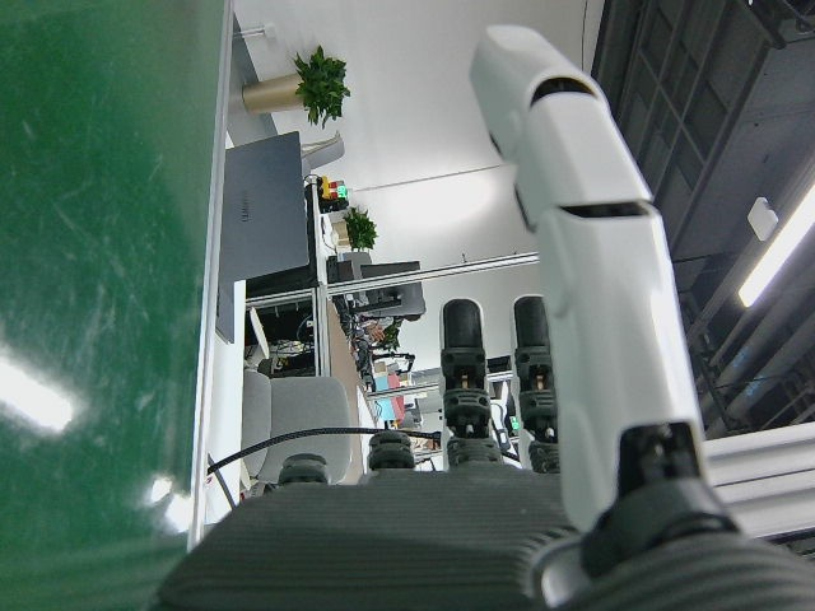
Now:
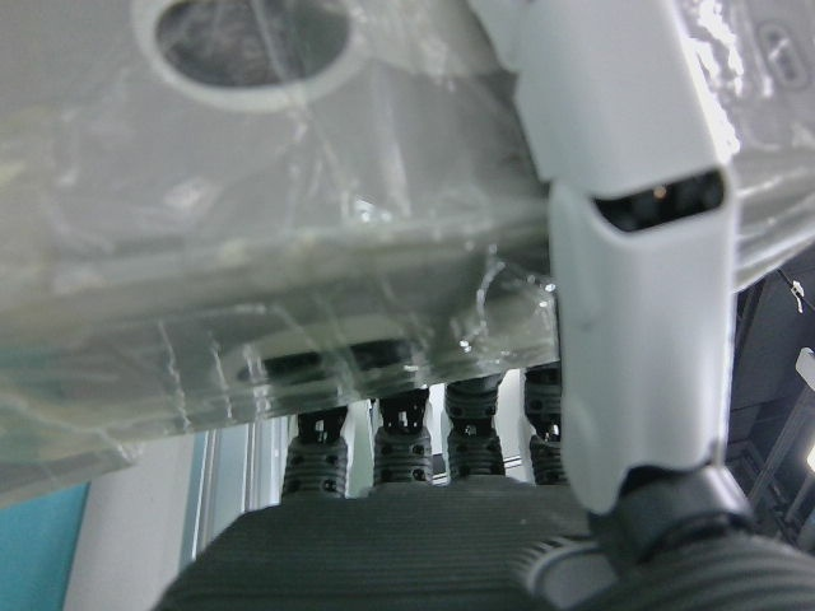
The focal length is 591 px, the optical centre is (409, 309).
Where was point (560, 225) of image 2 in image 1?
moved
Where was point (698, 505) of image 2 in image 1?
moved
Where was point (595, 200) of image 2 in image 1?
moved
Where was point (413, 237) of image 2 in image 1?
out of view
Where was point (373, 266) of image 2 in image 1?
out of view
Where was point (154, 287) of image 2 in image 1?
out of view
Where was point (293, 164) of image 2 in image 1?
out of view
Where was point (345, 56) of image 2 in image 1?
out of view
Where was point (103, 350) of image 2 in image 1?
out of view
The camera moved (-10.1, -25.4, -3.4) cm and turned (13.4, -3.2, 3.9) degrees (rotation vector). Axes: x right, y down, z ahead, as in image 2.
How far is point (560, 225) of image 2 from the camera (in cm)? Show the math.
Same point in image 1: it moved, so can't triangulate
Estimated depth ≈ 11.5 cm
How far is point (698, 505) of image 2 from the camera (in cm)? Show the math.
Same point in image 1: it moved, so can't triangulate
Estimated depth ≈ 11.2 cm
